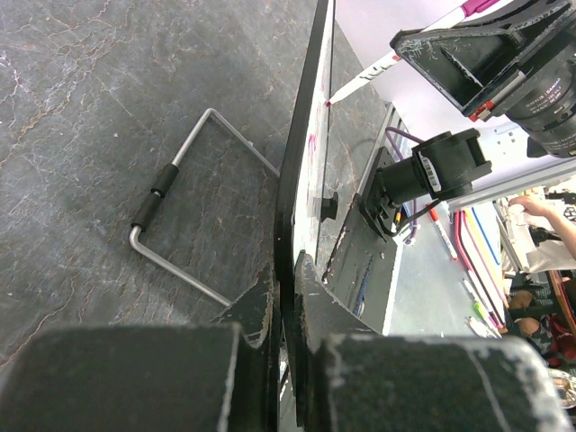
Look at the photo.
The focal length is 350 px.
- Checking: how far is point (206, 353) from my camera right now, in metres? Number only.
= 0.032
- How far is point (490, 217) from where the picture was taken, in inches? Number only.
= 42.7
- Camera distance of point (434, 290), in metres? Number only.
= 0.620
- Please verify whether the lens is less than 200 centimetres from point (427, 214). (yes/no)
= yes
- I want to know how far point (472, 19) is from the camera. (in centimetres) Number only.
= 27.8
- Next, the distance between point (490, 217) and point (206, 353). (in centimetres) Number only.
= 122.1
